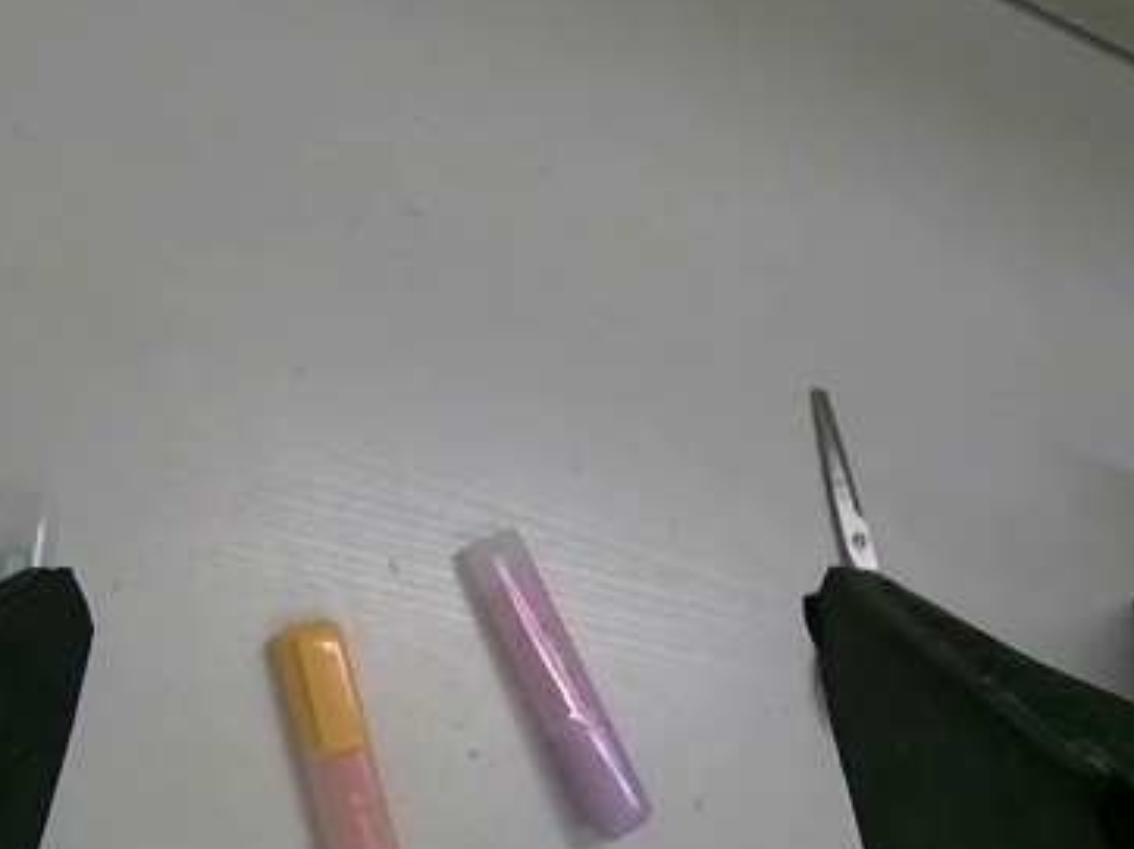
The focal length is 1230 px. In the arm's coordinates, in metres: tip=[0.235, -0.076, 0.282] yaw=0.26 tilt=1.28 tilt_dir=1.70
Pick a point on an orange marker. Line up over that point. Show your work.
Orange marker: at (311, 653)
Spot straight below the gripper: (154, 802)
Gap right in the image ≈ 0.045 m
Gap up in the image ≈ 0.049 m
Image right, in the arm's axes = (cos(yaw), sin(yaw)) = (cos(0.26), sin(0.26)) = (0.966, 0.257)
Image up, in the arm's axes = (-sin(yaw), cos(yaw)) = (-0.257, 0.966)
Move = gap right × image right + gap up × image up = 0.045 × (0.966, 0.257) + 0.049 × (-0.257, 0.966) = (0.031, 0.059) m
New position = tip + move = (0.235, -0.076) + (0.031, 0.059) = (0.266, -0.017) m
Length of the move = √(0.031² + 0.059²) = 0.067 m
Lined up already (within 0.02 m)? 0.067 ≥ 0.02, so no
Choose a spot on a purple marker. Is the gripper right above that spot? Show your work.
Purple marker: at (590, 756)
Spot straight below the gripper: (154, 802)
Gap right in the image ≈ 0.149 m
Gap up in the image ≈ 0.018 m
Image right, in the arm's axes = (cos(yaw), sin(yaw)) = (cos(0.26), sin(0.26)) = (0.966, 0.257)
Image up, in the arm's axes = (-sin(yaw), cos(yaw)) = (-0.257, 0.966)
Move = gap right × image right + gap up × image up = 0.149 × (0.966, 0.257) + 0.018 × (-0.257, 0.966) = (0.139, 0.056) m
New position = tip + move = (0.235, -0.076) + (0.139, 0.056) = (0.374, -0.020) m
Length of the move = √(0.139² + 0.056²) = 0.150 m
Lined up (within 0.02 m)? 0.150 ≥ 0.02, so no
